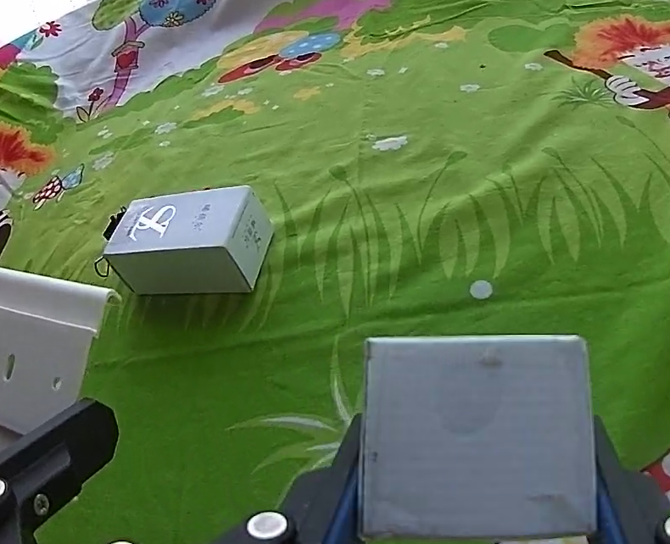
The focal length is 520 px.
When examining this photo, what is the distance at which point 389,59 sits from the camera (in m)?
0.383

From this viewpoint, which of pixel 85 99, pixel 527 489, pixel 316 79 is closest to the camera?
pixel 527 489

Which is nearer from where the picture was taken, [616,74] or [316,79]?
[616,74]

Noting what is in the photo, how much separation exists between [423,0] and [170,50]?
0.276 meters

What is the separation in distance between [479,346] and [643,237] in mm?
175

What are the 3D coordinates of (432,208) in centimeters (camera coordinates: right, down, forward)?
(5.0, -3.3, 26.6)

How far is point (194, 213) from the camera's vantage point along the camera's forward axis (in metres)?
0.263

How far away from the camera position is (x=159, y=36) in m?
0.524

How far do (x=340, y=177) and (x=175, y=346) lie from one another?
13.2 cm

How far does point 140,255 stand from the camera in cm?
26.1

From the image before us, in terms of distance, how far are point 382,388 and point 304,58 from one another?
0.388m

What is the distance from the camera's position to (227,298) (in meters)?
0.269

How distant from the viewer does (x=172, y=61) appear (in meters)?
0.510

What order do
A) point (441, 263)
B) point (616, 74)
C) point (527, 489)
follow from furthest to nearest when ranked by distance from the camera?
1. point (616, 74)
2. point (441, 263)
3. point (527, 489)

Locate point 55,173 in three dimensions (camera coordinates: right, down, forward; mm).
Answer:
(-268, -90, 434)

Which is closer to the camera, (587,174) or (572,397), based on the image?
(572,397)

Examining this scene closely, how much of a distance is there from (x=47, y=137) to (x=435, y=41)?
39.8 cm

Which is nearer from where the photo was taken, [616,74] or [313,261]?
[313,261]

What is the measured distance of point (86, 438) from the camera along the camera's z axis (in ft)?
0.397

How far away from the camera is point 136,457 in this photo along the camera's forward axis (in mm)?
228

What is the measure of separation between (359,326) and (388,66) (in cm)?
22.9

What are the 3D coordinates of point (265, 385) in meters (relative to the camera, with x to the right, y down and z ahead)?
(-0.033, 0.050, 0.231)

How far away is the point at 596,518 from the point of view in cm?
7.6
